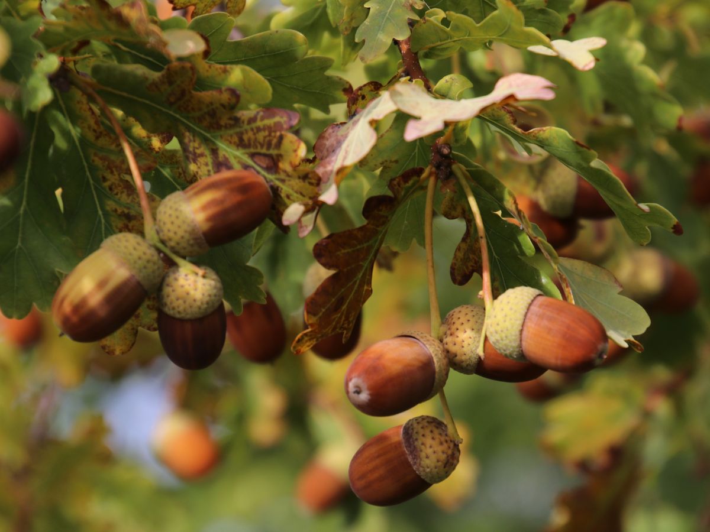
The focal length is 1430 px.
1. Whats the length of the green acorn seen at x=107, y=288
1.2 inches.
2. What length does the textured acorn cap seen at x=510, y=320 have?
0.7 inches.
3. Quick check: width of the green acorn seen at x=107, y=288?
0.7 inches.
4. Can I get the width of the acorn seen at x=546, y=332?
0.7 inches.
